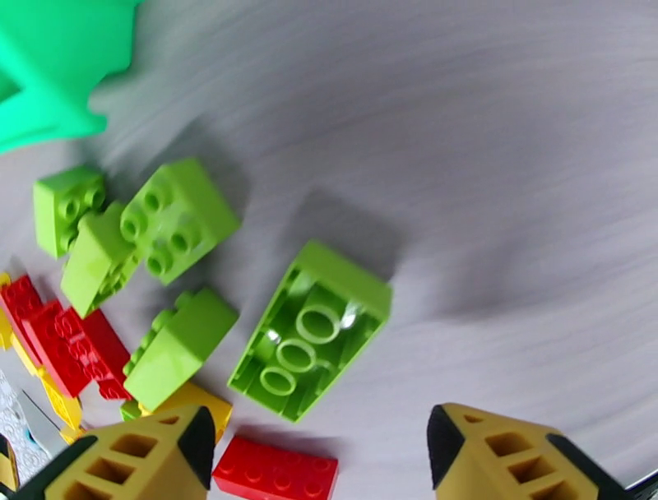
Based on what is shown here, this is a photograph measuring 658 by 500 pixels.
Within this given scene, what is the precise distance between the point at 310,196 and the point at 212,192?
0.111 ft

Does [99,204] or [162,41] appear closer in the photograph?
[162,41]

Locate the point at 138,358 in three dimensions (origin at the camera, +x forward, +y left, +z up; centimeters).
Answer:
(12.4, 7.8, -4.4)

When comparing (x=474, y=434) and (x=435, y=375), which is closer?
(x=474, y=434)

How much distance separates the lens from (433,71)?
8.6 centimetres

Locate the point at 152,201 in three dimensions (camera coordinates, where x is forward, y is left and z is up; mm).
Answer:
(101, 56, 17)

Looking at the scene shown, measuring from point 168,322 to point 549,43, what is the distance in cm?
15.5

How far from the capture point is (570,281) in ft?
0.320

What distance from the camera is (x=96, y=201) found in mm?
125

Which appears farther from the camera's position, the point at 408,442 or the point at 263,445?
the point at 263,445

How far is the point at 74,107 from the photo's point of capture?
0.075 m

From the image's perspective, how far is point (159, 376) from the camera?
11.9cm

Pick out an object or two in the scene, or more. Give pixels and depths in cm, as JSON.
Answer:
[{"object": "green brick", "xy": [312, 328], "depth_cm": 10.3}]

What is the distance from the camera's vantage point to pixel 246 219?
0.391 feet

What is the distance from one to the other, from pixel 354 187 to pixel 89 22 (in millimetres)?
110

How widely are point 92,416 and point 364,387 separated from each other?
285 mm

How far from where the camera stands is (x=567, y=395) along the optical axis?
115mm

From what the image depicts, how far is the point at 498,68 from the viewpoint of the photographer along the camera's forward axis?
0.262ft
